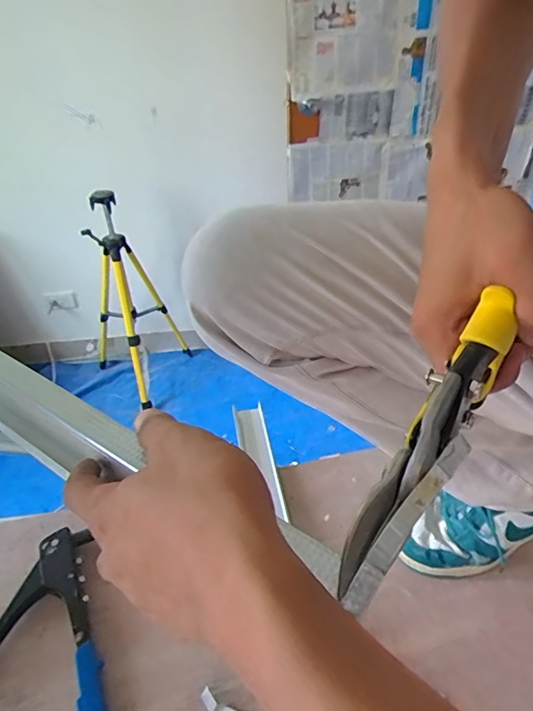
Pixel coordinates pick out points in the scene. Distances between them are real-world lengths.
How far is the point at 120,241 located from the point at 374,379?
141.1 cm

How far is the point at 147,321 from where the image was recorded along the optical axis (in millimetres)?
1912

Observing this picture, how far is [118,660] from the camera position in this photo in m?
0.522

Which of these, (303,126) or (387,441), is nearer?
(387,441)

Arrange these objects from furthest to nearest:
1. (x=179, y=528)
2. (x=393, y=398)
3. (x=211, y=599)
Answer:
1. (x=393, y=398)
2. (x=179, y=528)
3. (x=211, y=599)

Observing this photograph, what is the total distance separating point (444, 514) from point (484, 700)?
0.619ft

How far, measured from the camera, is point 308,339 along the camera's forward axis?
0.365 metres

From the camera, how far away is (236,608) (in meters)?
0.143

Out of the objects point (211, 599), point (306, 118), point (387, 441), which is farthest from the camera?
point (306, 118)

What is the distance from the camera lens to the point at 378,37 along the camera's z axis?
1335 mm

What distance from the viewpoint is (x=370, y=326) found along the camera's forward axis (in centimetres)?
35.3

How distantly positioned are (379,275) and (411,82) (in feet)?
4.477

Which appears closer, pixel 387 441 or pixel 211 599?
pixel 211 599

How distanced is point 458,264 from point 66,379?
196.3 centimetres

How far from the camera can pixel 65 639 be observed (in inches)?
21.96

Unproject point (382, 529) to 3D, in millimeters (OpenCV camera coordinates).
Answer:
(46, 69, 189)

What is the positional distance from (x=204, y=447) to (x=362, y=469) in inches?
21.97

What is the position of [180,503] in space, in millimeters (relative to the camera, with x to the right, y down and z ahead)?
(-32, 55, 178)

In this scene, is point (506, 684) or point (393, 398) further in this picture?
point (506, 684)

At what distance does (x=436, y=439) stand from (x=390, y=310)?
16.7cm

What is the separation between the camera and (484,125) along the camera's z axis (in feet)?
0.951

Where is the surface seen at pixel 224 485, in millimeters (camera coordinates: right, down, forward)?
(-16, 48, 175)

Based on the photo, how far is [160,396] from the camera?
6.250 feet
